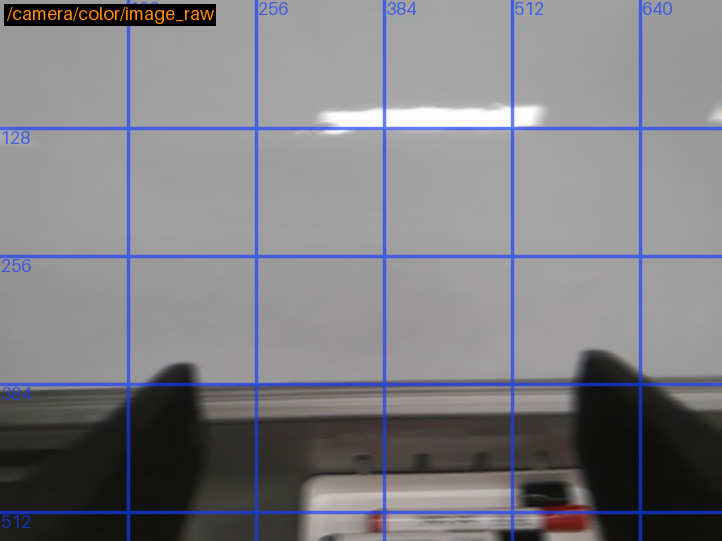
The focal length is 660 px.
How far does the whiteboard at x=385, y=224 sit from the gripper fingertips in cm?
~21.2 centimeters

